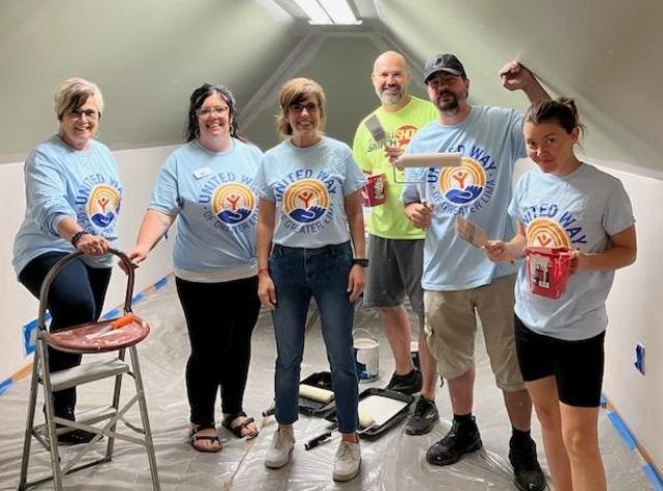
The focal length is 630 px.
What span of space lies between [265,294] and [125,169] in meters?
2.53

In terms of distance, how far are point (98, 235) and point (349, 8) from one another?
2.30 metres

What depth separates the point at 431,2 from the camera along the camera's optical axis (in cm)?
227

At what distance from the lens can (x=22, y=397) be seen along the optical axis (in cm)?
277

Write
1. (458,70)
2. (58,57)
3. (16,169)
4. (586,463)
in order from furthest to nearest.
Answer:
(16,169) > (58,57) > (458,70) > (586,463)

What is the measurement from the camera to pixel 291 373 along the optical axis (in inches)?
83.9

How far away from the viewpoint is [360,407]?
2.58 m

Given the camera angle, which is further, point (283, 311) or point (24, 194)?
point (24, 194)

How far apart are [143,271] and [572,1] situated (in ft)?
12.2

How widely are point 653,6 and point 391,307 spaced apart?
5.89 feet

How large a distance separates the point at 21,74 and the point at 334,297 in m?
1.42

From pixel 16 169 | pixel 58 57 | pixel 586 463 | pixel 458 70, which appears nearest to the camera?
pixel 586 463

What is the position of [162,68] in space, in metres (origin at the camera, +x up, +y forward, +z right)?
(0.95, 3.36, -0.91)

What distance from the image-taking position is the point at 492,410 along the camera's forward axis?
2.63 meters

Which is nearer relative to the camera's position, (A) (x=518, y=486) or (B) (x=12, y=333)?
(A) (x=518, y=486)

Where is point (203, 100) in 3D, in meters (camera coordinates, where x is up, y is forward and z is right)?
(0.50, 2.16, -0.44)

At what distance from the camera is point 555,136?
1507mm

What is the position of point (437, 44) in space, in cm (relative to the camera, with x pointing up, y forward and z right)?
(103, 321, 54)

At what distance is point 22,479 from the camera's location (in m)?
2.05

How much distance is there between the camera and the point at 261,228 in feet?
6.86

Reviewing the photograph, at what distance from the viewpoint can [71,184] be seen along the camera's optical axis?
2.17m

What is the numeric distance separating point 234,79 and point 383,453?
10.2 ft

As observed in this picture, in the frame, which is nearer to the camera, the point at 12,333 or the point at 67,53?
the point at 67,53
